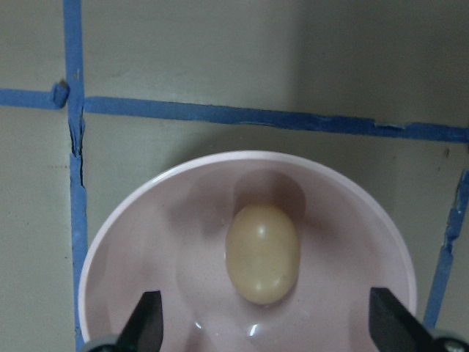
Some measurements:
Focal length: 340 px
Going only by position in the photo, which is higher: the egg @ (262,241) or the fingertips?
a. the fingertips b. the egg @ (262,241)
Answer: b
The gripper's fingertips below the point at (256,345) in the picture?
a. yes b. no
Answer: b
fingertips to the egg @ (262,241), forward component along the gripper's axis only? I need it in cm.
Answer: 2.3 cm
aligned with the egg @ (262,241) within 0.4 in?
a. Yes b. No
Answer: b
